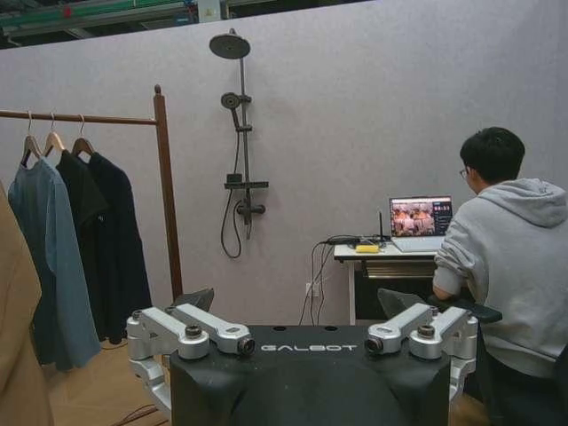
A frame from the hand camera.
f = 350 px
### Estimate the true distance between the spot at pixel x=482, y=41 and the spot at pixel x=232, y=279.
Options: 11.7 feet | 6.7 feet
6.7 feet

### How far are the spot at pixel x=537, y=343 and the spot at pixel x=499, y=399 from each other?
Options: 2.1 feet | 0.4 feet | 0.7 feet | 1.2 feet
0.7 feet

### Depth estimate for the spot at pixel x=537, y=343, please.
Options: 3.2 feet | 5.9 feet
3.2 feet

